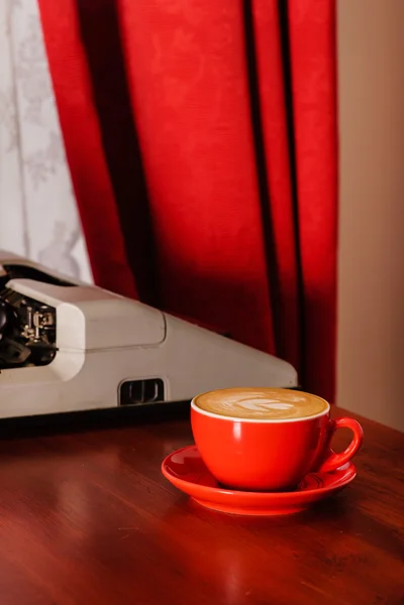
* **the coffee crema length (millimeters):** 104
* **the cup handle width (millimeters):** 24
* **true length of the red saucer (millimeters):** 137
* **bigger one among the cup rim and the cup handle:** cup rim
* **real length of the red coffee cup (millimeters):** 122
